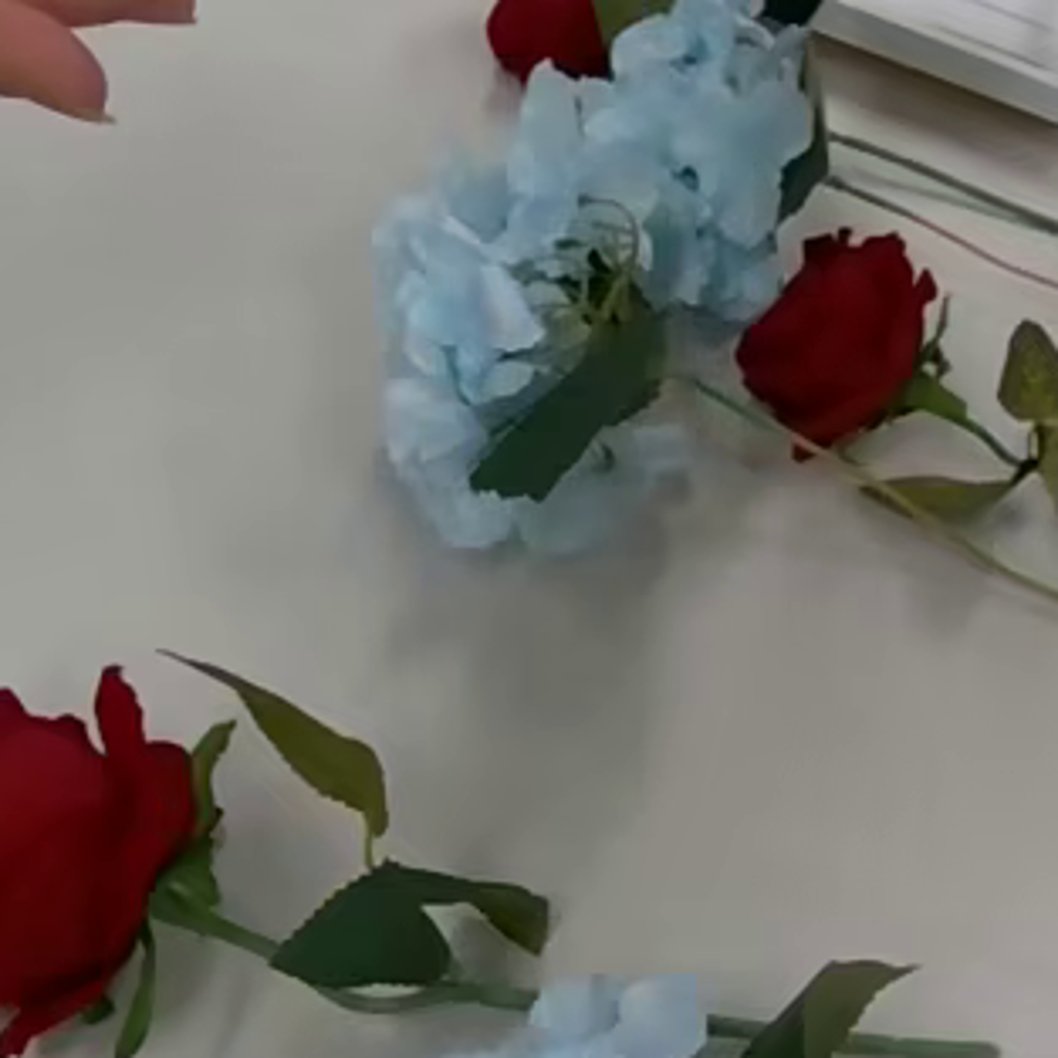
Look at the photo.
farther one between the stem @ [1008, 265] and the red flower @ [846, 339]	the stem
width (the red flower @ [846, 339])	6.1 cm
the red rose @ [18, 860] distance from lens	30.6 cm
